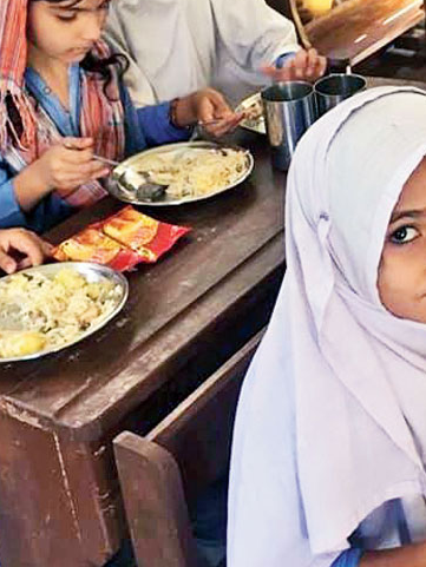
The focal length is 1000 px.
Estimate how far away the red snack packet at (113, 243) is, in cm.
175.4
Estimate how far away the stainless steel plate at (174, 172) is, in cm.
203.9
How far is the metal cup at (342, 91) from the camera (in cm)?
199.8
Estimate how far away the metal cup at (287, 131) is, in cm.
195.1
